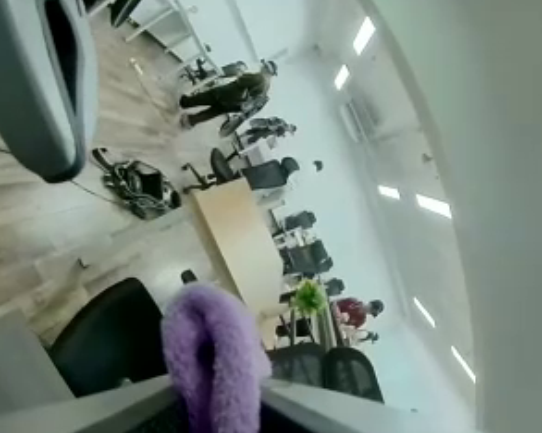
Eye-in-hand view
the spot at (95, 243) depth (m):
1.4
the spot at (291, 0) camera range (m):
4.3
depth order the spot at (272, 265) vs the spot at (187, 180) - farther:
spot at (187, 180)
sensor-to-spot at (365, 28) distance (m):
3.4
